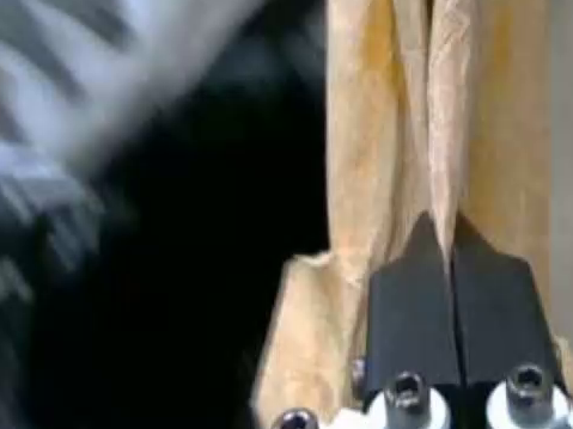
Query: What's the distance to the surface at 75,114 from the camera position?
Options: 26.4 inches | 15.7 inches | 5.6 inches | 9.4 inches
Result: 26.4 inches
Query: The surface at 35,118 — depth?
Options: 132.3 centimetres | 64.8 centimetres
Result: 64.8 centimetres
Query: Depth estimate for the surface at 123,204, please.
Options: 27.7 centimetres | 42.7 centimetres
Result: 42.7 centimetres
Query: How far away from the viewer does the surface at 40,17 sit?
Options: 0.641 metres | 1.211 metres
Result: 0.641 metres
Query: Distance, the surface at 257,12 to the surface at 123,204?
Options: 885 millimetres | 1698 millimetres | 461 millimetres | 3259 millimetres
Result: 461 millimetres
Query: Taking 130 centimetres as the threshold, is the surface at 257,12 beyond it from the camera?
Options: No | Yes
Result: No
